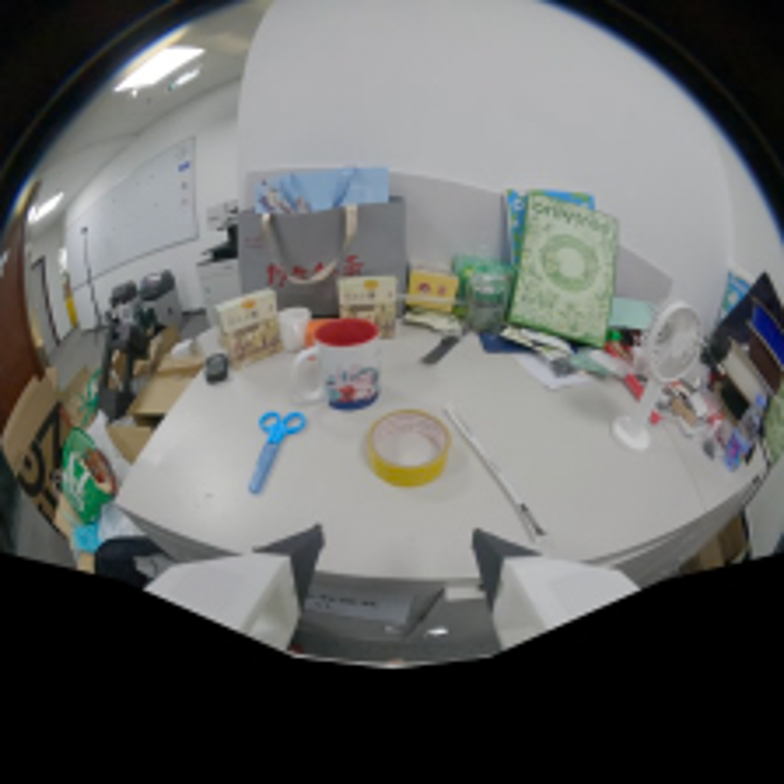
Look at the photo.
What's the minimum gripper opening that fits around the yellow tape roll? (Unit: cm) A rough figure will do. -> 9 centimetres.
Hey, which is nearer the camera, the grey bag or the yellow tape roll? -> The yellow tape roll.
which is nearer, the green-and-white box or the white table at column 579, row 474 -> The white table.
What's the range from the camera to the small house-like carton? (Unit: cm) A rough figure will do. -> 45 centimetres.
